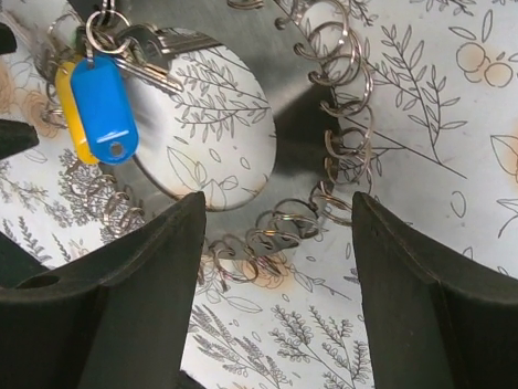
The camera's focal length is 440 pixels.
Is the blue tag less than 4 cm in width?
=> yes
Holding the camera still, in which sideways direction must the blue tag be moved to be centred in the image?
=> right
